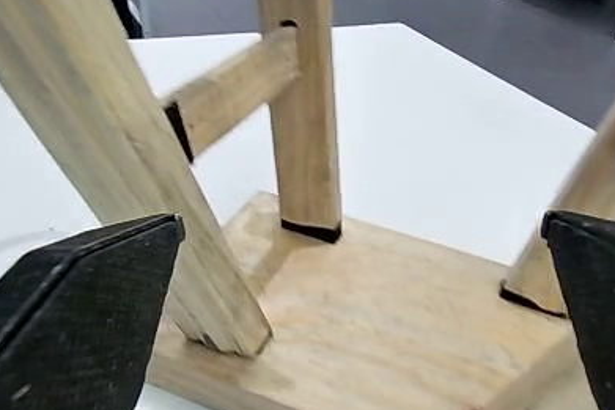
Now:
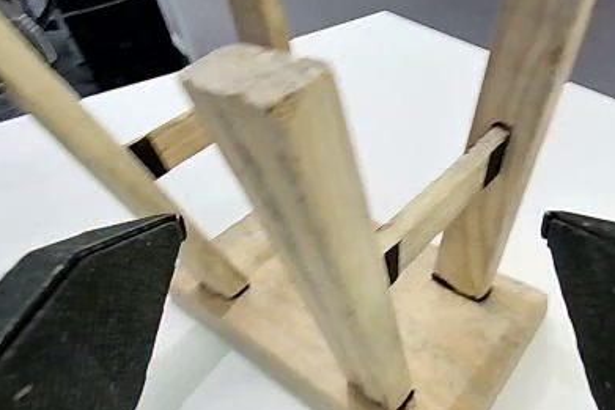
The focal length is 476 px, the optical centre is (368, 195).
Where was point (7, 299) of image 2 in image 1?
on the gripper
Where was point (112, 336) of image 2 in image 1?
on the gripper
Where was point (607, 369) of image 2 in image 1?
on the gripper
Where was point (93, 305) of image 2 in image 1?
on the gripper
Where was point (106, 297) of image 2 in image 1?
on the gripper
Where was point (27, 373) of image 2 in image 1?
on the gripper
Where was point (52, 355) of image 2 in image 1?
on the gripper
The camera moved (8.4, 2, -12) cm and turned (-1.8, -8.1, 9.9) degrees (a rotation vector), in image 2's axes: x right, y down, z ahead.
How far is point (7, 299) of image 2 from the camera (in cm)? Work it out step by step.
In image 1: it moves with the camera, so can't triangulate
Depth by eye ≈ 6.2 cm
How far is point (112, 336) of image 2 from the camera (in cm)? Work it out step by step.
In image 1: it moves with the camera, so can't triangulate
Depth by eye ≈ 7.5 cm
